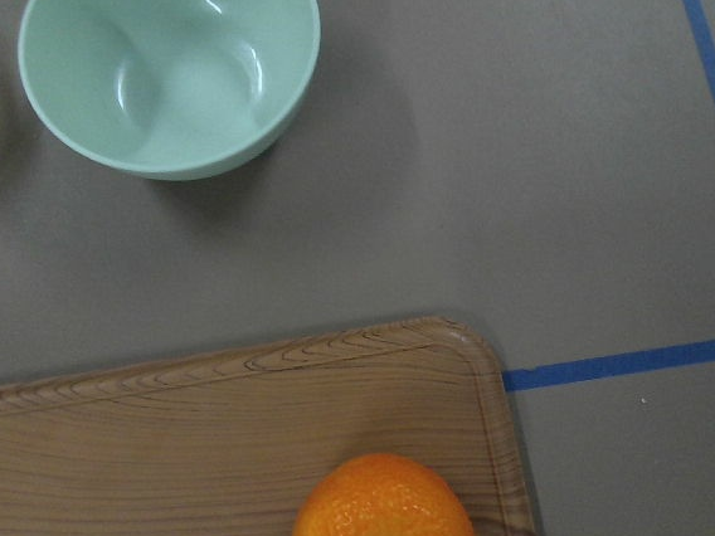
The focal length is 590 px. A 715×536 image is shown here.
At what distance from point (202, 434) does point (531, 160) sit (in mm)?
213

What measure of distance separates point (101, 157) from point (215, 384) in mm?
112

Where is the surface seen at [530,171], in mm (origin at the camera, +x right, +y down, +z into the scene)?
(90, -50, 306)

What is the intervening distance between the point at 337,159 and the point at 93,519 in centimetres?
20.5

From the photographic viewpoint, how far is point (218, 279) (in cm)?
29.3

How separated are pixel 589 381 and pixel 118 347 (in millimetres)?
228

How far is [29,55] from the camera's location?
0.854ft

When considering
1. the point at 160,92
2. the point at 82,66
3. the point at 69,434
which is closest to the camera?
the point at 69,434

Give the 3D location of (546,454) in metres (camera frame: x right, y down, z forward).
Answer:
(0.088, 0.087, 0.274)

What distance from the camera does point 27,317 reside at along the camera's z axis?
0.288 metres

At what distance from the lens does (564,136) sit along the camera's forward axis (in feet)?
1.021

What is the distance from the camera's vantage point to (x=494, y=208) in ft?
0.990

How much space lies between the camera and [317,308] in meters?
0.290

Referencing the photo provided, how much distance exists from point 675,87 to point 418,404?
0.727ft

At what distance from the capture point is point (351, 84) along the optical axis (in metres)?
0.318

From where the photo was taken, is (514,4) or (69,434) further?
(514,4)

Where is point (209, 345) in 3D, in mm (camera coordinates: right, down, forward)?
(-72, 38, 286)

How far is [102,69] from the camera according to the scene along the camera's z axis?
297 millimetres

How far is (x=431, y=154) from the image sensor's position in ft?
1.013

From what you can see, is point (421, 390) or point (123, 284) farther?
point (123, 284)

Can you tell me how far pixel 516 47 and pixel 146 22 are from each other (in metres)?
0.200

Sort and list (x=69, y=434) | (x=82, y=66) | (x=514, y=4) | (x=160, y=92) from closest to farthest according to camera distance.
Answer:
(x=69, y=434), (x=82, y=66), (x=160, y=92), (x=514, y=4)

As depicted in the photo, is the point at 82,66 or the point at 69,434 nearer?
the point at 69,434
